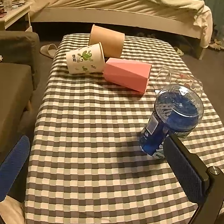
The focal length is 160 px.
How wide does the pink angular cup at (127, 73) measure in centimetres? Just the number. 5.6
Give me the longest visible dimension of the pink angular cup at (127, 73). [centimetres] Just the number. 9.5
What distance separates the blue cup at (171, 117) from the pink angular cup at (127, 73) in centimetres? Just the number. 15.6
